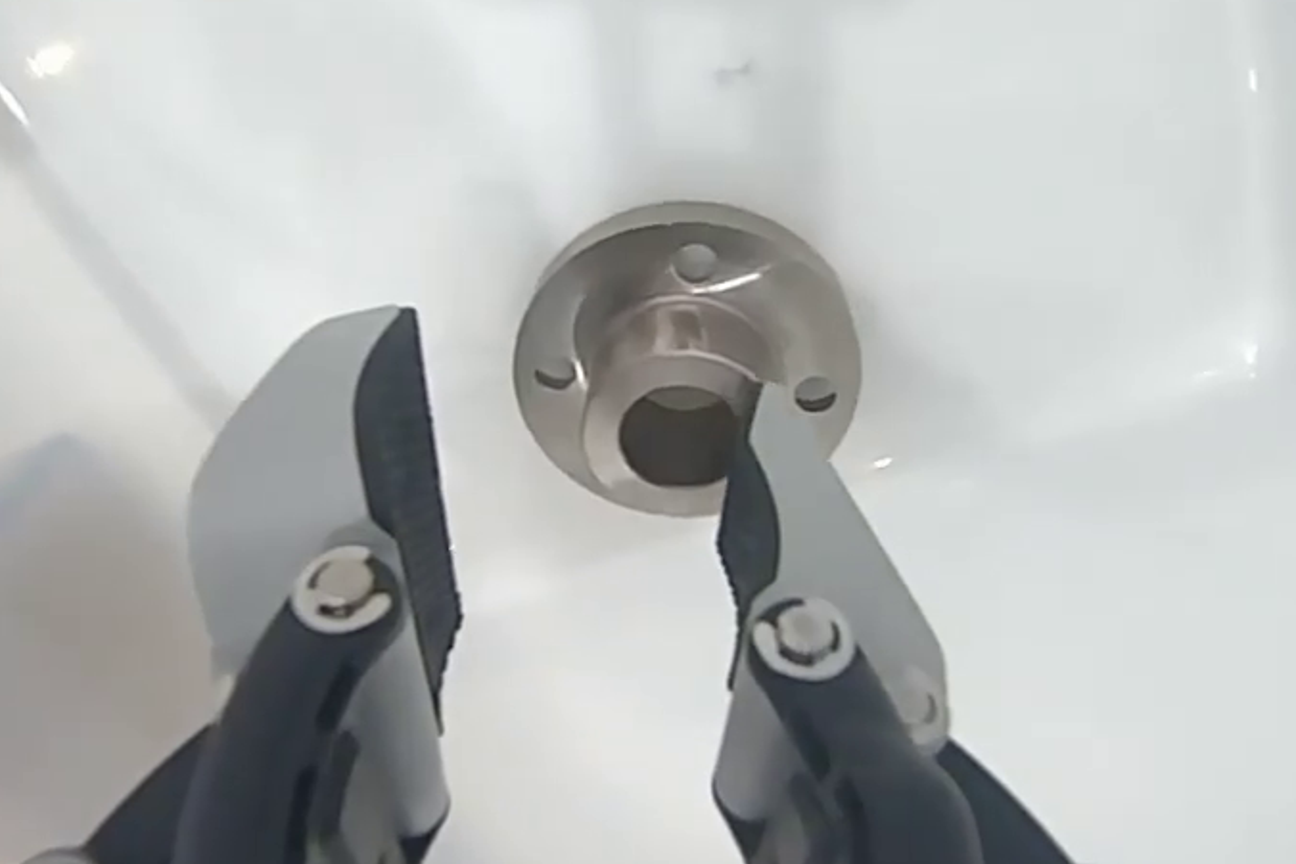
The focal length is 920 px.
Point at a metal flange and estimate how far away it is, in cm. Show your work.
Location: (685, 330)
Endpoints: (532, 435), (834, 274)
Apparent span = sqrt((834 - 532)^2 + (435 - 274)^2) = 342 px
Physical span: about 5.2 cm
Depth = focal length * physical span / apparent span = 920 * 5.2 / 342 = 14.0 cm
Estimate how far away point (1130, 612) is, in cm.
17.3
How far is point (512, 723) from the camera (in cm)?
21.6
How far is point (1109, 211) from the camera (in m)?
0.133
